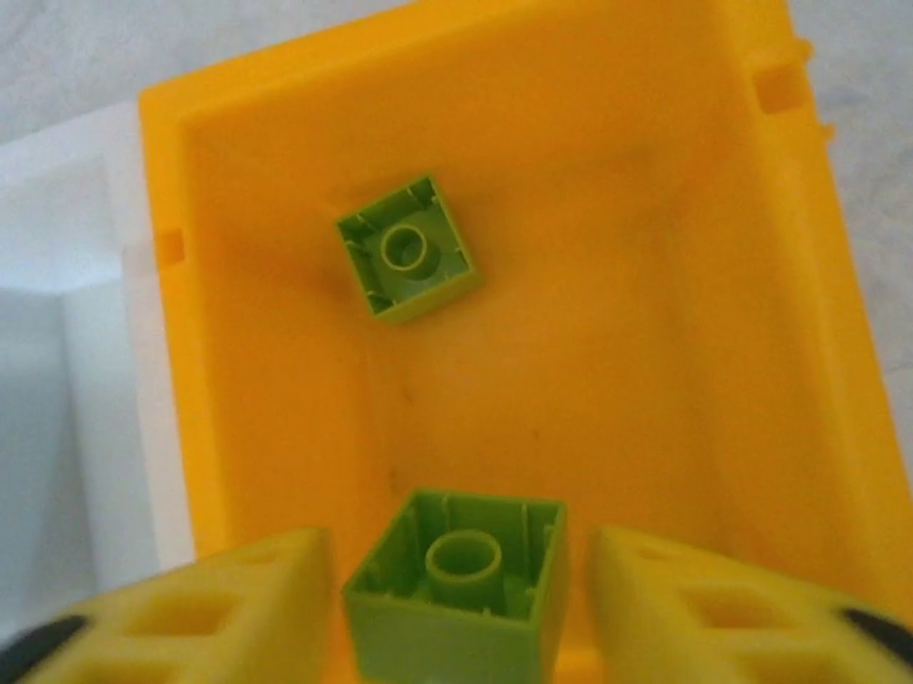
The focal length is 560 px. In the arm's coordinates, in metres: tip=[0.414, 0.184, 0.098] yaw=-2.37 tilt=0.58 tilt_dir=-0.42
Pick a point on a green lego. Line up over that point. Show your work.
Green lego: pixel (460, 570)
Going straight down, the gripper lands at: (472, 537)
Gap right in the image ≈ -0.003 m
Gap up in the image ≈ -0.006 m
Image right, in the arm's axes = (cos(yaw), sin(yaw)) = (cos(-2.37), sin(-2.37)) = (-0.717, -0.697)
Image up, in the arm's axes = (-sin(yaw), cos(yaw)) = (0.697, -0.717)
Move = gap right * image right + gap up * image up = -0.003 * (-0.717, -0.697) + (-0.006) * (0.697, -0.717) = (-0.002, 0.006) m
Goal = tip + move = (0.414, 0.184) + (-0.002, 0.006) = (0.412, 0.190) m
Length of the move = sqrt((-0.002)^2 + 0.006^2) = 0.006 m
Lined up already (within 0.02 m)? 0.006 < 0.02, so yes
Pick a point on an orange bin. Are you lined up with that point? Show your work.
Orange bin: pixel (642, 285)
Going straight down, the gripper lands at: (472, 537)
Gap right in the image ≈ 0.037 m
Gap up in the image ≈ 0.057 m
Image right, in the arm's axes = (cos(yaw), sin(yaw)) = (cos(-2.37), sin(-2.37)) = (-0.717, -0.697)
Image up, in the arm's axes = (-sin(yaw), cos(yaw)) = (0.697, -0.717)
Move = gap right * image right + gap up * image up = 0.037 * (-0.717, -0.697) + 0.057 * (0.697, -0.717) = (0.013, -0.067) m
Goal = tip + move = (0.414, 0.184) + (0.013, -0.067) = (0.427, 0.117) m
Length of the move = sqrt(0.013^2 + (-0.067)^2) = 0.068 m
Lined up (within 0.02 m)? 0.068 >= 0.02, so no
